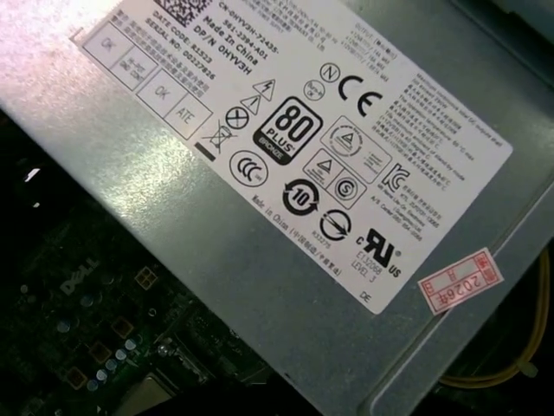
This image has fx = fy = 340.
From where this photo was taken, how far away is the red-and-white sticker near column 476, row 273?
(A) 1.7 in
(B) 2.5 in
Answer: (B)
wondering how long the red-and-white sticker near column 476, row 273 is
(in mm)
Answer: 15 mm
